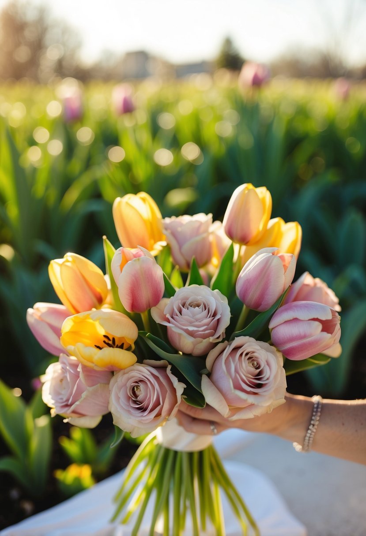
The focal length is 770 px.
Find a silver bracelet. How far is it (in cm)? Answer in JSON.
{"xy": [311, 426], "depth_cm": 80.1}
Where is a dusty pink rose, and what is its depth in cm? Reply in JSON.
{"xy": [244, 378], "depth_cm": 62.4}
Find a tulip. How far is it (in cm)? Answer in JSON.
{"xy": [100, 339], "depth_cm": 64.2}
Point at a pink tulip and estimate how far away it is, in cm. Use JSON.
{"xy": [305, 329], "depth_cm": 63.4}
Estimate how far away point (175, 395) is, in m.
0.644
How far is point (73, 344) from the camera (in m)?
0.642
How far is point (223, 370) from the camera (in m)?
0.631
